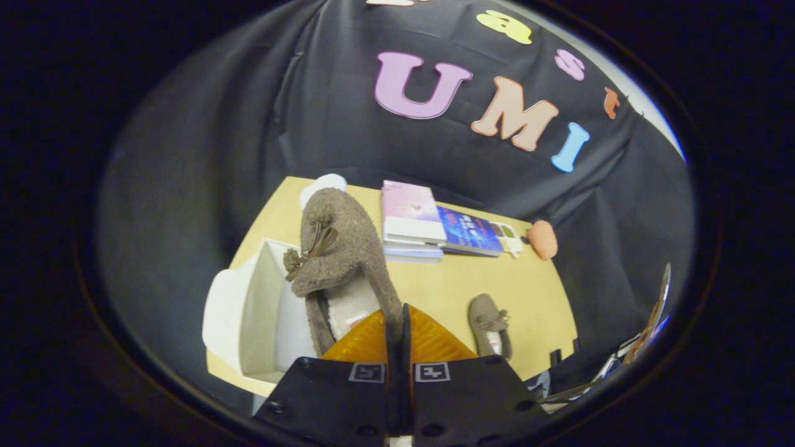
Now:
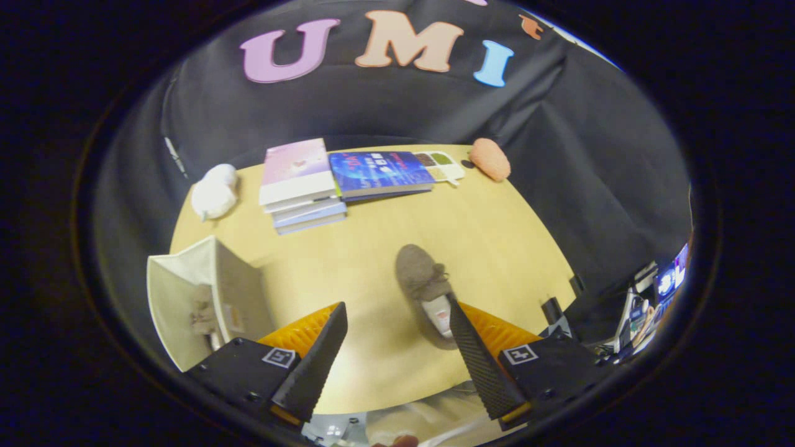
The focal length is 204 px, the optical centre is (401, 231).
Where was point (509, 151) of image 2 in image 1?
[558, 234]
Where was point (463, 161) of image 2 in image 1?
[522, 237]
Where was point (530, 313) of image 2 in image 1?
[540, 356]
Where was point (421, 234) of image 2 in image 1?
[487, 289]
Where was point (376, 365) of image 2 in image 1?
hidden
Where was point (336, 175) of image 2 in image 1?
[444, 228]
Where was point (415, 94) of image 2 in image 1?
[503, 170]
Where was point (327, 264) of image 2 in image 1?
[421, 295]
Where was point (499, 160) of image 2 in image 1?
[550, 242]
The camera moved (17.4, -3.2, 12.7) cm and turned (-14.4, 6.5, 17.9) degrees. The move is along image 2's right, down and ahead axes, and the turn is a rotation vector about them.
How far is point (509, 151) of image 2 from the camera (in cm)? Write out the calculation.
Match in image 1: (558, 234)
Lens distortion: too large to triangulate
Estimated depth: about 90.5 cm
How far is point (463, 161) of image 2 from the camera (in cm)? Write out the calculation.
Match in image 1: (522, 237)
Lens distortion: too large to triangulate
Estimated depth: about 72.3 cm
